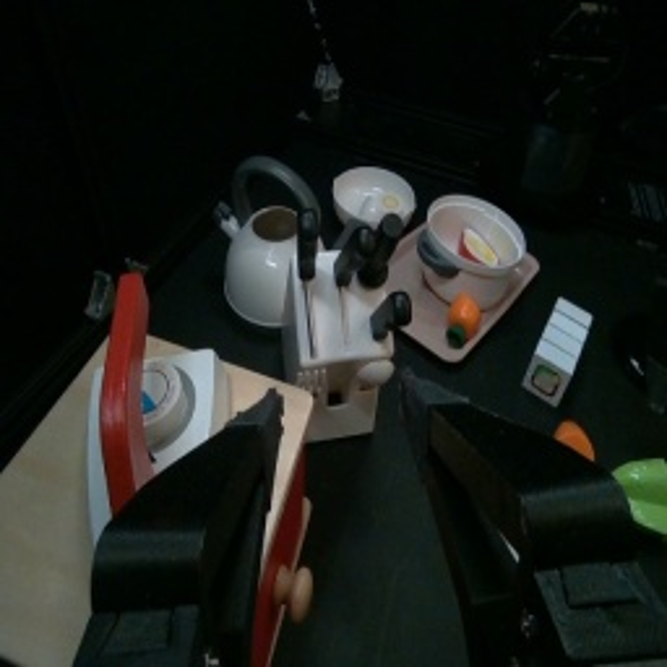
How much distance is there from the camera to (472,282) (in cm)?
47.2

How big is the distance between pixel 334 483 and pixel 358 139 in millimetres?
511

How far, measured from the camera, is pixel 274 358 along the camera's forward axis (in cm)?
43.6

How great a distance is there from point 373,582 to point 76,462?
0.211 meters

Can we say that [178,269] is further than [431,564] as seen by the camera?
Yes

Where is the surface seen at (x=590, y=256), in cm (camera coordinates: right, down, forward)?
(36.2, -8.5, 57.4)

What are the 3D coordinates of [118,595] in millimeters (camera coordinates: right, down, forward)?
(-33, 30, 61)

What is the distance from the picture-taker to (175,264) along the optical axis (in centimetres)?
51.4

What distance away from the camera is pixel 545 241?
58.7 centimetres

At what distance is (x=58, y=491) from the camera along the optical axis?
20.7 centimetres

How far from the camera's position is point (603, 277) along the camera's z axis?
0.549 metres

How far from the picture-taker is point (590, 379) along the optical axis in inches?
17.51

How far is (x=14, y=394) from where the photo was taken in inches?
14.08

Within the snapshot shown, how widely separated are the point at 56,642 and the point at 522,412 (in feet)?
1.302

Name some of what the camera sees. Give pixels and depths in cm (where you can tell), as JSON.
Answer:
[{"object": "kettle", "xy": [264, 264], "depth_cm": 43.1}, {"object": "red toaster", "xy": [131, 394]}, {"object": "white knife block", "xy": [345, 342], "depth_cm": 29.4}, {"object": "tray", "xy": [511, 295]}]

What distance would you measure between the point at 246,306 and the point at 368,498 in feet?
0.674

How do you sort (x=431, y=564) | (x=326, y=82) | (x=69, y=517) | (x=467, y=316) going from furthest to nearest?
(x=326, y=82), (x=467, y=316), (x=431, y=564), (x=69, y=517)

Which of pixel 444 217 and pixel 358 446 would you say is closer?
pixel 358 446
